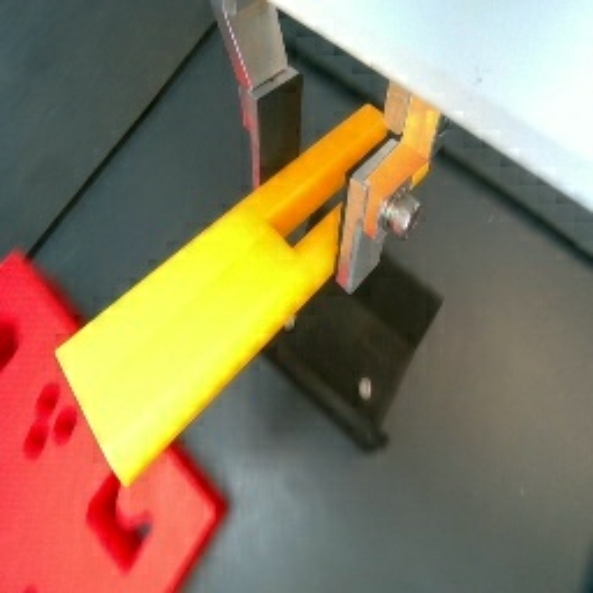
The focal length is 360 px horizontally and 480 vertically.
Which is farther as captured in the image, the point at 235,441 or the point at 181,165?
the point at 181,165

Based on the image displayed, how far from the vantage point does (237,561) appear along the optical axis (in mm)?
273

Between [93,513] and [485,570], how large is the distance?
0.924 feet

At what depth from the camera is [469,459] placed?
286 mm

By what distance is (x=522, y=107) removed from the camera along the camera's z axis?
6.0 centimetres

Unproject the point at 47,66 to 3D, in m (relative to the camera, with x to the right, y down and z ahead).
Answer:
(-0.220, -0.159, 0.326)

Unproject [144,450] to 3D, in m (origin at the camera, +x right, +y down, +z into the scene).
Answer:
(-0.041, 0.032, 0.103)

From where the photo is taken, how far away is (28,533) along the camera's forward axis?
0.777 feet

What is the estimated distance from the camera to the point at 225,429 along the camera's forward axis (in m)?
0.299

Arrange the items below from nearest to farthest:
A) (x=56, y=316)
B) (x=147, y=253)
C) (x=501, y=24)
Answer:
1. (x=501, y=24)
2. (x=56, y=316)
3. (x=147, y=253)

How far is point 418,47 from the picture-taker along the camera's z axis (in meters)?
0.069

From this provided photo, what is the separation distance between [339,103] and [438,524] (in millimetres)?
310

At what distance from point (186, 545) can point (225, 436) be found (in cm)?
7.5

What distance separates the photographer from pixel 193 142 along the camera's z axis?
374mm

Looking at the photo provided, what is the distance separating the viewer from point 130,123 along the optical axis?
373 millimetres

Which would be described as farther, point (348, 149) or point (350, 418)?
point (350, 418)

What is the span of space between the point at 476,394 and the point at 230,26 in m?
0.279

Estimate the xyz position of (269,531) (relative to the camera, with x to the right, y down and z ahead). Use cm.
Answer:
(-1.5, 13.4, 27.8)

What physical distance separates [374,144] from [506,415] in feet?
0.720

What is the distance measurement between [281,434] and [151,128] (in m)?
0.272

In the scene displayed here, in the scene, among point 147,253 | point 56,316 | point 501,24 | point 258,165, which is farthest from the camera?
point 147,253

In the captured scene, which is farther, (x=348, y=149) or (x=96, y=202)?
(x=96, y=202)

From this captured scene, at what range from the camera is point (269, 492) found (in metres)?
0.285
